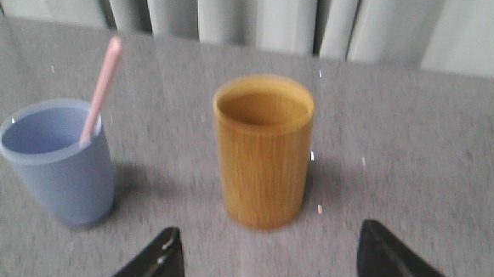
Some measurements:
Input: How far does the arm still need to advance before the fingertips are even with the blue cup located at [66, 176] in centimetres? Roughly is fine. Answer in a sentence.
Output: The axial distance from the jaws to the blue cup located at [66, 176] is 20cm.
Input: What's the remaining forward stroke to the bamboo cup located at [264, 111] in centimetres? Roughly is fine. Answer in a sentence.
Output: For the fingertips to be even with the bamboo cup located at [264, 111], the arm must advance 26cm.
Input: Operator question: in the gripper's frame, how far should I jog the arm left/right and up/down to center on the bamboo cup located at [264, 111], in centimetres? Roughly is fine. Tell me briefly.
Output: Go 1cm left and 4cm down.
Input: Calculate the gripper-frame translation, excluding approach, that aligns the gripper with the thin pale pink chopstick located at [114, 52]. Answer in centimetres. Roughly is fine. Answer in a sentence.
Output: Centering the claw on the thin pale pink chopstick located at [114, 52] means moving it 11cm left and 3cm up.
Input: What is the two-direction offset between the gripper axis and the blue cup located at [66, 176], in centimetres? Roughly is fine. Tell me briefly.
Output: It's 16cm left and 7cm down in the gripper's frame.
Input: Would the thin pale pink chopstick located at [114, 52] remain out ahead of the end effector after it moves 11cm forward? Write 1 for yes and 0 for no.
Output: 1
